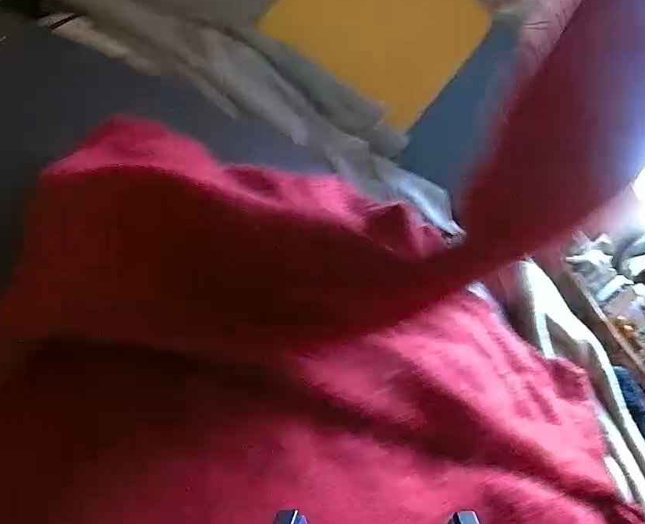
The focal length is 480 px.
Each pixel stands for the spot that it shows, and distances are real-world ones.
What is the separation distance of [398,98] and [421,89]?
5.6 cm

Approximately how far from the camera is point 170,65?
2.198ft

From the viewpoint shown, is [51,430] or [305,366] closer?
[51,430]

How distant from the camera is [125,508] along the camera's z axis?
118mm

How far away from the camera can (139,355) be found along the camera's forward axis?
16.9cm

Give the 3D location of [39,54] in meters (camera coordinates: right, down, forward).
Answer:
(-0.226, -0.183, 0.313)

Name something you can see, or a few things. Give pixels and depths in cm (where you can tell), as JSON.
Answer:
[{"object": "sweater", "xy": [244, 476], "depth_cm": 15.1}, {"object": "raised sleeve", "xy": [579, 109]}]

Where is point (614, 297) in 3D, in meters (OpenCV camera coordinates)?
(0.936, 0.067, 1.346)

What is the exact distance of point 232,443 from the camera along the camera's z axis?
160mm

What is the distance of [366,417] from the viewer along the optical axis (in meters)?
0.21

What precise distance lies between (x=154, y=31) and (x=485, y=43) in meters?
0.68

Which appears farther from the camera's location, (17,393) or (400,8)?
(400,8)

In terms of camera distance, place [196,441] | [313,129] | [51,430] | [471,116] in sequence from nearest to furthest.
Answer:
[51,430] < [196,441] < [313,129] < [471,116]

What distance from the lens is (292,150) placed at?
1.492ft

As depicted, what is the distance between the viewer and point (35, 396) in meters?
0.13

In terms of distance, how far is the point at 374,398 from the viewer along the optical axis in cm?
21.9

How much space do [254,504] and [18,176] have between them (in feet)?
0.63

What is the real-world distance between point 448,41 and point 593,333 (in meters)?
0.92
